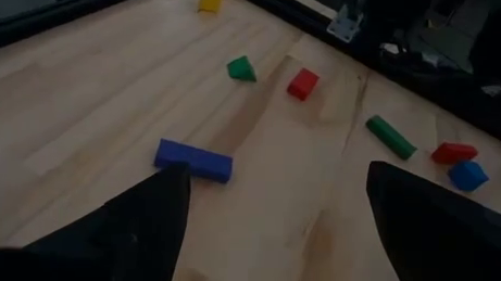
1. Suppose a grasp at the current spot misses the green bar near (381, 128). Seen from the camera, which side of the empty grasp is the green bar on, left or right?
right
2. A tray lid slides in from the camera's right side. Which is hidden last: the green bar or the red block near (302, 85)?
the red block
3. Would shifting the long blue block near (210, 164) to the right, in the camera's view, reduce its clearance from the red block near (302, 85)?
yes
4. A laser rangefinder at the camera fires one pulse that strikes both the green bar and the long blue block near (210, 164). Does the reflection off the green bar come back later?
yes
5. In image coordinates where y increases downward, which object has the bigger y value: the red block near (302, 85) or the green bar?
the green bar
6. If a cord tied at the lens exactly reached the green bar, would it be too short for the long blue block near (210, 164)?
no
